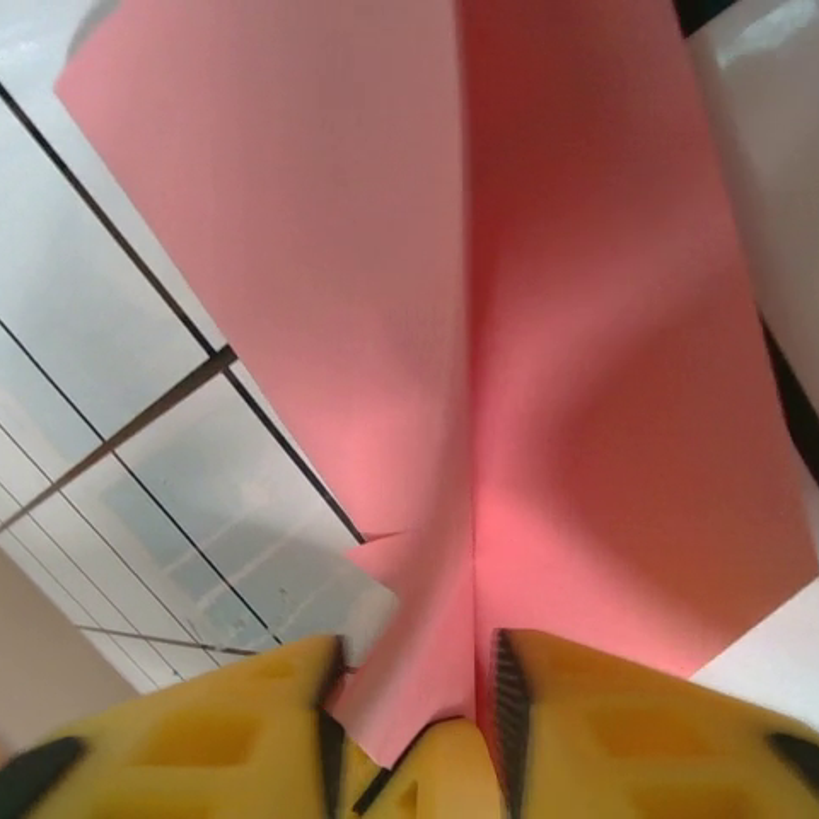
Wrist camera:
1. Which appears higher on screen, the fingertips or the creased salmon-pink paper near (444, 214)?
the creased salmon-pink paper near (444, 214)
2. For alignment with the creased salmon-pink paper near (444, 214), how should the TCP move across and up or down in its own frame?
right 0.002 m and up 0.057 m
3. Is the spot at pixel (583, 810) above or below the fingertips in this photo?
below
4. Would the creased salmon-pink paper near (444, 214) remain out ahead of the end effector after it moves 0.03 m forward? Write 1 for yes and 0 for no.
0
